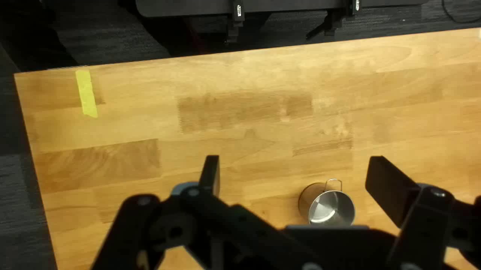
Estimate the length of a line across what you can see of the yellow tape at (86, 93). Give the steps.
Actual span ≈ 8.7 cm
Opposite edges: (81, 69), (90, 116)
Apparent span = √((90 - 81)² + (116 - 69)²) = 48 px
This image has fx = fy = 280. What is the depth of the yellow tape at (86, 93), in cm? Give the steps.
Distance from the camera = focal length × actual span / apparent span = 280 × 8.7 / 48 = 50.8 cm
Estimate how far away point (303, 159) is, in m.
0.58
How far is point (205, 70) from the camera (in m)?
0.54
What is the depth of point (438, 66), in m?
0.59
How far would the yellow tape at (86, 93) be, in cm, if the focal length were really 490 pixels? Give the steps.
Distance from the camera = focal length × actual span / apparent span = 490 × 8.7 / 48 = 88.8 cm
